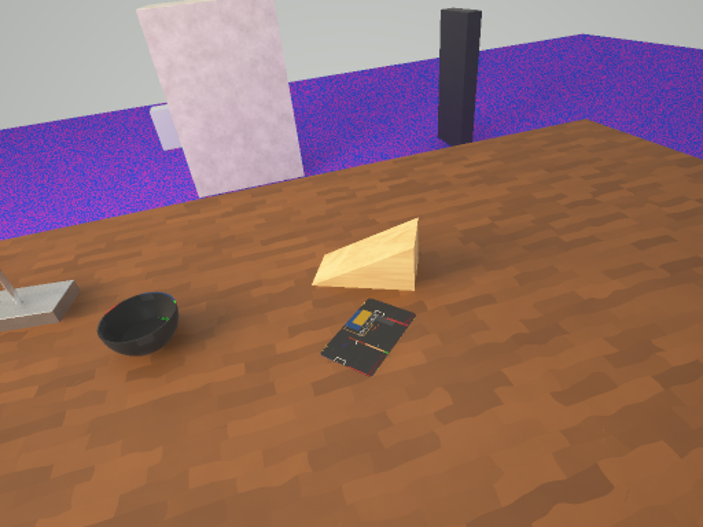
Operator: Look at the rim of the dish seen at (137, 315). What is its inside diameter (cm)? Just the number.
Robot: 6.8
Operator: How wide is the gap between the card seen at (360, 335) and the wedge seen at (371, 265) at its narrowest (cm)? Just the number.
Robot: 1.7
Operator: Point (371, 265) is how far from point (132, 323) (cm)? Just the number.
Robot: 24.8
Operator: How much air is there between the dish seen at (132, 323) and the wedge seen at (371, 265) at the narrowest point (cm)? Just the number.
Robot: 13.6
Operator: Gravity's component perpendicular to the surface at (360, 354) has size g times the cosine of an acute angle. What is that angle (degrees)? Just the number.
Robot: 0
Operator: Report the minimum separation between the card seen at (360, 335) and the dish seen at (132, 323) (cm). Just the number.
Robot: 14.2
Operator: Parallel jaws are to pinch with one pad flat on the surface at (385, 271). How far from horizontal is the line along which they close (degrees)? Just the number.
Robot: 0
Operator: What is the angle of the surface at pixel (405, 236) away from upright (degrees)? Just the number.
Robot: 64
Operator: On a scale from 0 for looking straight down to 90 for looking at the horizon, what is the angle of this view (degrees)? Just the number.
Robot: 55
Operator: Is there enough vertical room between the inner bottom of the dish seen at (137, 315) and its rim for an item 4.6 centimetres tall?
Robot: no
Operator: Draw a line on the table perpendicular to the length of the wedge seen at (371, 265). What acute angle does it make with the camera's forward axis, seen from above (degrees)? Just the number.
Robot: 11
